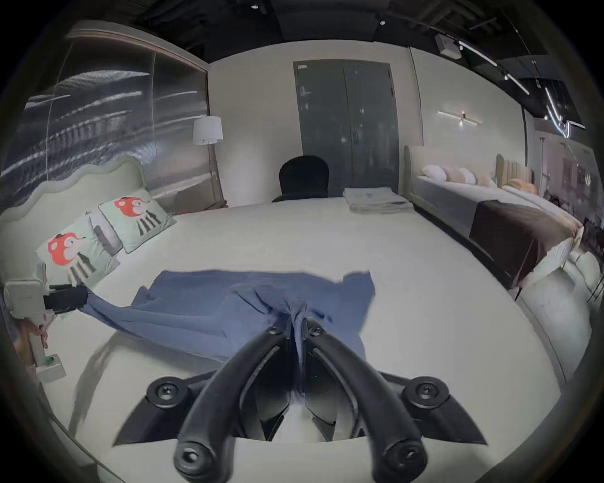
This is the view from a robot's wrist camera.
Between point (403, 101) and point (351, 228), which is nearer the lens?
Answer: Point (351, 228), by the look of it.
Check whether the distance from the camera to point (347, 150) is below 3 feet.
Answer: No
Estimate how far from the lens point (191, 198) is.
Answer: The camera is 6.3 feet from point (191, 198).
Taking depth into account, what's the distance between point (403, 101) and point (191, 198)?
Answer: Around 10.7 feet, point to point.
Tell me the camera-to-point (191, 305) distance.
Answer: 1.0 feet.
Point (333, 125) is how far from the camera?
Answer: Close to 7.0 feet.
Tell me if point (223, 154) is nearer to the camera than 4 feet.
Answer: No
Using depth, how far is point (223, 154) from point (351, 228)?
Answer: Estimated: 8.3 feet.
